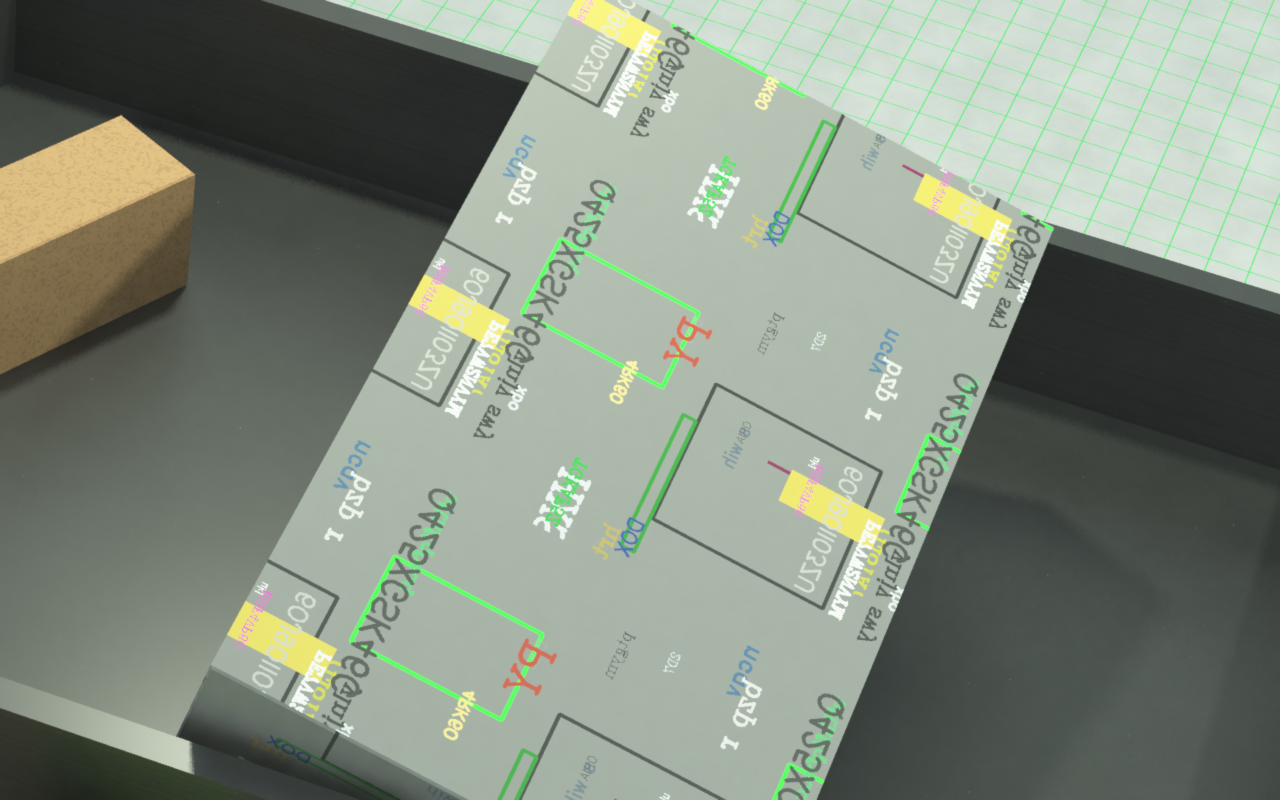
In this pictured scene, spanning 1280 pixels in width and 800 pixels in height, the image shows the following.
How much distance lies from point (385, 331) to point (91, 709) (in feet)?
0.992

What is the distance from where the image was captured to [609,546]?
120.3cm

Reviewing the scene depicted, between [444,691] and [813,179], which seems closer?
[444,691]

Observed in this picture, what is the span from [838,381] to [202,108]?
35.4 centimetres

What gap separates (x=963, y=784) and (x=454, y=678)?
21.6 cm

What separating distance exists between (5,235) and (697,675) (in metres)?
0.332

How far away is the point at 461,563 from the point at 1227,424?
0.378 metres

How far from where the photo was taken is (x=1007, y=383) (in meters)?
1.451

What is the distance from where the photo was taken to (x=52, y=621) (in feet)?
4.217

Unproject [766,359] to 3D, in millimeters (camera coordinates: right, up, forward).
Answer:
(43, 14, 1260)

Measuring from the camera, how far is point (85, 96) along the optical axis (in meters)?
1.510

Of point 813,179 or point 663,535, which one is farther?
point 813,179

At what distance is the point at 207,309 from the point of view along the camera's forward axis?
1421mm

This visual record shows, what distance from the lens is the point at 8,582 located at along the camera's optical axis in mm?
1297

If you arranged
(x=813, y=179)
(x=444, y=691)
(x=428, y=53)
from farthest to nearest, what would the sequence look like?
(x=428, y=53) > (x=813, y=179) > (x=444, y=691)

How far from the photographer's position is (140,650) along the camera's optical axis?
1281 millimetres

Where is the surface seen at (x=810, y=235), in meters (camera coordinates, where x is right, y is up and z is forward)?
(0.059, 0.057, 1.293)

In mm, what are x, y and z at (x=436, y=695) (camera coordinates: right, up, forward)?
(-63, -92, 1156)

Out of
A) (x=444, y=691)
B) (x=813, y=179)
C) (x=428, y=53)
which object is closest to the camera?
(x=444, y=691)

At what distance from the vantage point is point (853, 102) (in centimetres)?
265.4

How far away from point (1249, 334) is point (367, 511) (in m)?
0.390

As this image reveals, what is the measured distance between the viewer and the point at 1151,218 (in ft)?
8.526

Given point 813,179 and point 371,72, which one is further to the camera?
point 371,72
